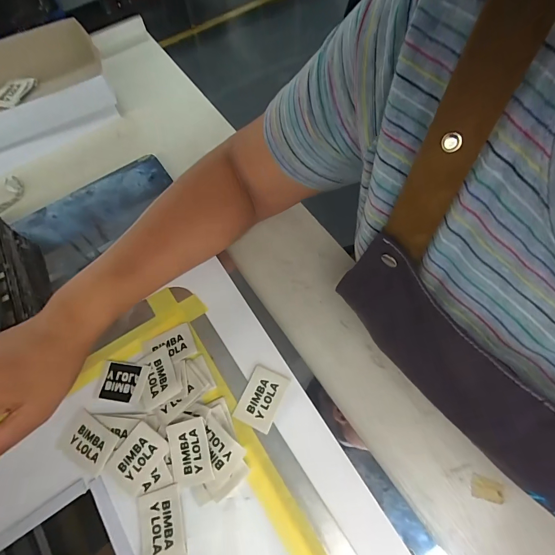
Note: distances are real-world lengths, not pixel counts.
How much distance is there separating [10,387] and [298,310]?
9.62 inches

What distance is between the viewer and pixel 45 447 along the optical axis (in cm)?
29.2

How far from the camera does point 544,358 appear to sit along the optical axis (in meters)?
0.195

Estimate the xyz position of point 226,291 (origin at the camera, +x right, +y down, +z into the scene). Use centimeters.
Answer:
(-5.3, 1.4, 35.0)

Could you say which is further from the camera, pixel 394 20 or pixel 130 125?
pixel 130 125

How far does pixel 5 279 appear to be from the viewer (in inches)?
12.70

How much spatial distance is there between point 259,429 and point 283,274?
16.2 cm

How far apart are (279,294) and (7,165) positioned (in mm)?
386

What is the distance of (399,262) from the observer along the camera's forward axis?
229 mm

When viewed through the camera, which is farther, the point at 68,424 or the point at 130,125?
the point at 130,125

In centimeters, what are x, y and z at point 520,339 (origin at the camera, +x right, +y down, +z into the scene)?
(14.5, 3.7, 20.2)

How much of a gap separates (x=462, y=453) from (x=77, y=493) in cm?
32.6

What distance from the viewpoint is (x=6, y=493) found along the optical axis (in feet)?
0.911

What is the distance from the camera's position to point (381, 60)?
0.646 feet

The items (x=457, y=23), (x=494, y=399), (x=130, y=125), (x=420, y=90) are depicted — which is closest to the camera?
(x=457, y=23)

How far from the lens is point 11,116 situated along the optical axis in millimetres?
387

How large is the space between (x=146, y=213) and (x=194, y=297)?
0.309ft

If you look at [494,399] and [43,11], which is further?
[43,11]

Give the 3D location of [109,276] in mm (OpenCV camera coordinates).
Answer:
(-142, -1, 288)

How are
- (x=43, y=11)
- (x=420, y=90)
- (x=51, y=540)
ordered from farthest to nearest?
(x=43, y=11) > (x=51, y=540) > (x=420, y=90)

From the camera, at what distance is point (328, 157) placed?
0.270 meters

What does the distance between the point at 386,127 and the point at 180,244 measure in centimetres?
20.0

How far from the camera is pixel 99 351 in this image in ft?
1.079
